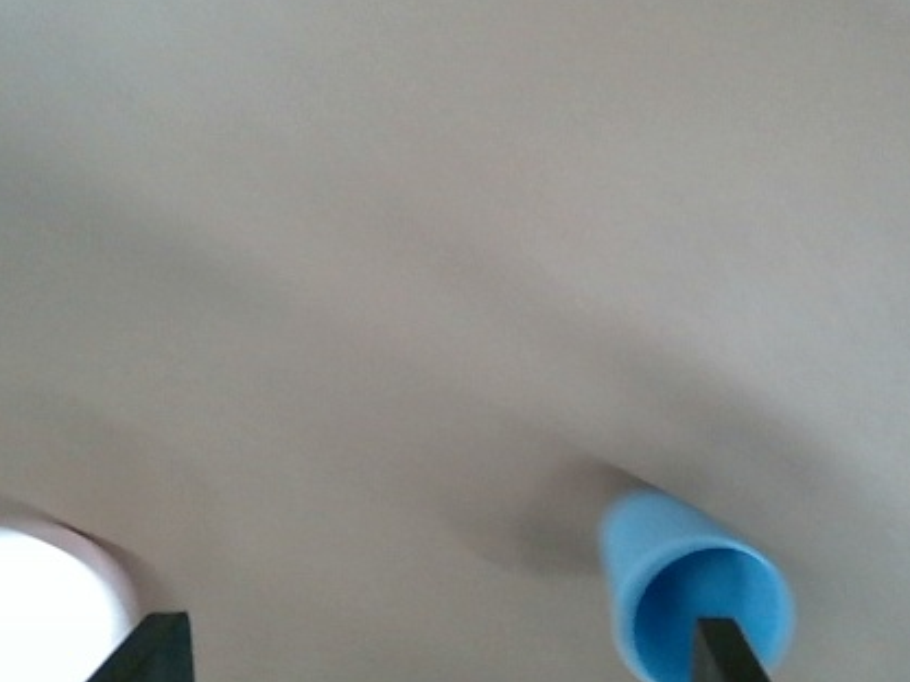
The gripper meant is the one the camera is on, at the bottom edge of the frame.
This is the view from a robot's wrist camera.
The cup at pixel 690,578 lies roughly 312 millimetres from the fingertips.
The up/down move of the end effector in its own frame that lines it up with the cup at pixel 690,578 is 85 millimetres down.
